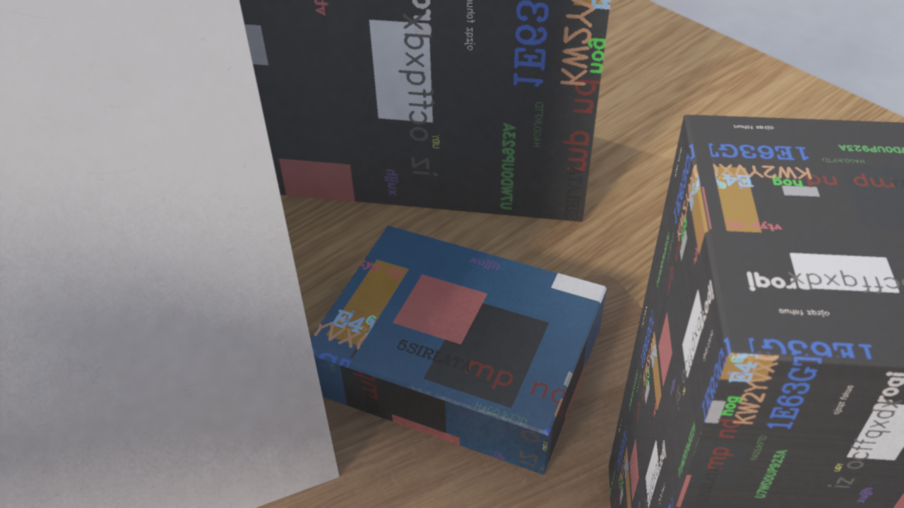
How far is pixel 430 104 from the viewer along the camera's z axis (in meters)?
0.35

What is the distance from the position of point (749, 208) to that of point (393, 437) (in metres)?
0.17

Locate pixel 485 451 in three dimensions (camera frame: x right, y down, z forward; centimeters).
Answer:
(1.2, 6.9, 29.5)

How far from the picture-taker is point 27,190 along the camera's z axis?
0.575ft

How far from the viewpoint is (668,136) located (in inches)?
16.71

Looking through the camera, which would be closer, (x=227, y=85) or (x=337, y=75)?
(x=227, y=85)

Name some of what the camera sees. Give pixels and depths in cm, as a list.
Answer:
- box [460,345]: 29.9 cm

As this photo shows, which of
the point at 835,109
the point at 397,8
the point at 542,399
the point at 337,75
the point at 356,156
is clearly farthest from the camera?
the point at 835,109

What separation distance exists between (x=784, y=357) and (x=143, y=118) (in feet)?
0.43

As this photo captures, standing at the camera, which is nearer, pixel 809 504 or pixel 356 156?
pixel 809 504

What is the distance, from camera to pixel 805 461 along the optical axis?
6.34 inches

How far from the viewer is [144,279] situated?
0.20m

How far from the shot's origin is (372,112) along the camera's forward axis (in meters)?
0.35

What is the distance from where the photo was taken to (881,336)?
143 mm

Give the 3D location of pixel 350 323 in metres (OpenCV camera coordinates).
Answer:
(-0.036, 0.025, 0.307)

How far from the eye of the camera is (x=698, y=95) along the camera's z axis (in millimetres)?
449

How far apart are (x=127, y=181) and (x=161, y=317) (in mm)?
43
